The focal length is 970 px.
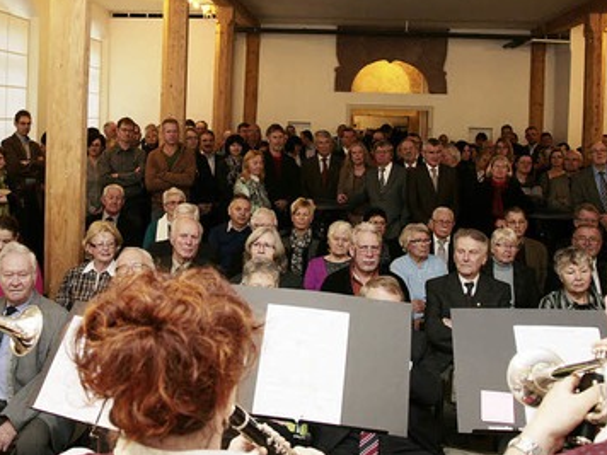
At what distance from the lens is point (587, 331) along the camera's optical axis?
11.2 ft

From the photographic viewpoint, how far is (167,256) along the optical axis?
5.77 meters

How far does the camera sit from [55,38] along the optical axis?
5374 mm

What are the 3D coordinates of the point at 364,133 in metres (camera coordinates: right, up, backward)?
(0.91, 1.42, -14.74)

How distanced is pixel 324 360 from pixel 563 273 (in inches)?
91.2

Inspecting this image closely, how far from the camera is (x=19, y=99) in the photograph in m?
11.6

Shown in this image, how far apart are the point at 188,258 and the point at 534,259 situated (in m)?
2.53

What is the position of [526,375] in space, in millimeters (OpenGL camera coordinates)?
(456, -305, -2029)

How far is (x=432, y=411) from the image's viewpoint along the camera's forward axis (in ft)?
13.9

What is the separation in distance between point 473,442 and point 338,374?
1.52 meters

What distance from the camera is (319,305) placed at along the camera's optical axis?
323cm

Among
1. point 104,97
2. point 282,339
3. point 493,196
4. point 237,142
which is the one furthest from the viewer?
point 104,97

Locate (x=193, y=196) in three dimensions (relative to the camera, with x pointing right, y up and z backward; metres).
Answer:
(-0.95, 0.27, -8.34)

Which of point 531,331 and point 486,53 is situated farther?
point 486,53

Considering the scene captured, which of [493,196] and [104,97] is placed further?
[104,97]

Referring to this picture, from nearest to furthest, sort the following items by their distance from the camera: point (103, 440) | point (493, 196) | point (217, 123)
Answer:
1. point (103, 440)
2. point (493, 196)
3. point (217, 123)

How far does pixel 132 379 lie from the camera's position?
1337 millimetres

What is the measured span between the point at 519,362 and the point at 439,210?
468 cm

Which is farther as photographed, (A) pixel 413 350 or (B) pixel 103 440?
(A) pixel 413 350

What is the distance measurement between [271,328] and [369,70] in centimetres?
1468

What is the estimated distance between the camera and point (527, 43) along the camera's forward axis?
53.9 ft

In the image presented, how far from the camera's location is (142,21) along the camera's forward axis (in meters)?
15.9

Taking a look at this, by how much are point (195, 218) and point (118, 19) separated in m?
10.8
